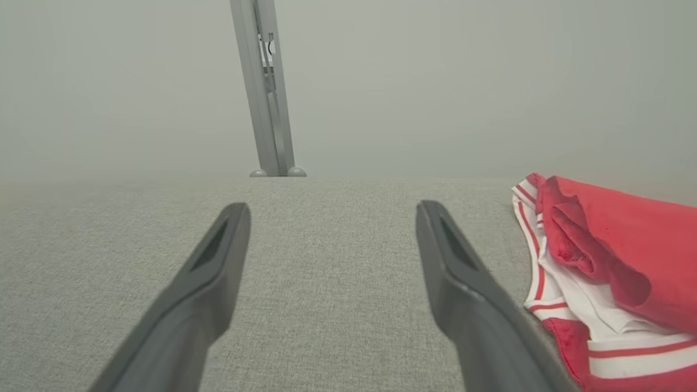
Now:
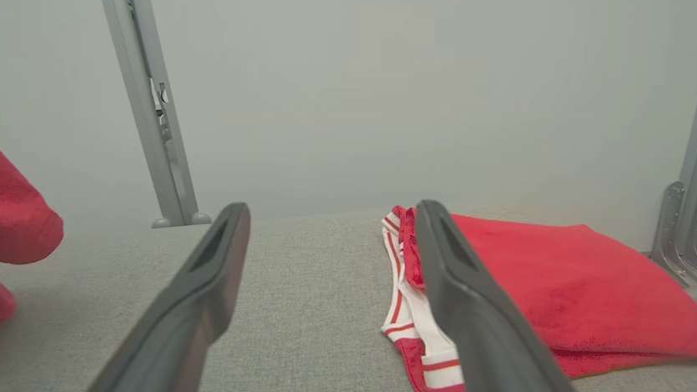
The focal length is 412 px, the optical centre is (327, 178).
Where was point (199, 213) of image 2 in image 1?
[295, 168]
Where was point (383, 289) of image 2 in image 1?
[519, 262]
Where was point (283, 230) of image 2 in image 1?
[395, 190]
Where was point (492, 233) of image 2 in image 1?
[653, 213]
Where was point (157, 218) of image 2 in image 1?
[255, 169]
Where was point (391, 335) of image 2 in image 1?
[538, 313]
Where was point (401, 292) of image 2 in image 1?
[543, 267]
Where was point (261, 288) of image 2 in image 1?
[382, 246]
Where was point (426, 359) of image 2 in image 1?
[593, 344]
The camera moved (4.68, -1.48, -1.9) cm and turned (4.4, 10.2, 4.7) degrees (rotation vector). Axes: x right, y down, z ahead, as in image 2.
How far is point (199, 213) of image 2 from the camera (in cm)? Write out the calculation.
Same point in image 1: (295, 168)
Lens distortion: small
Corrected for the turn = (295, 168) rotated by (-4.4, -10.2, -4.7) degrees = (220, 206)
Disparity in x = 220 - 199 = 21 px
Pixels from centre = 220 - 327 = -107 px
Depth = (focal length · move right - pixels from centre · move ahead) / disparity = (412 · 4.68 - (-107) · (-1.9)) / 21 = (1928.16 - 203.3) / 21 = 1724.86 / 21 = 82.1 cm
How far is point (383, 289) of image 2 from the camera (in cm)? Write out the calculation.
Same point in image 1: (519, 262)
Lens distortion: small
Corrected for the turn = (519, 262) rotated by (-4.4, -10.2, -4.7) degrees = (445, 277)
Disparity in x = 445 - 383 = 62 px
Pixels from centre = 445 - 327 = 118 px
Depth = (focal length · move right - pixels from centre · move ahead) / disparity = (412 · 4.68 - 118 · (-1.9)) / 62 = (1928.16 - (-224.2)) / 62 = 2152.36 / 62 = 34.7 cm
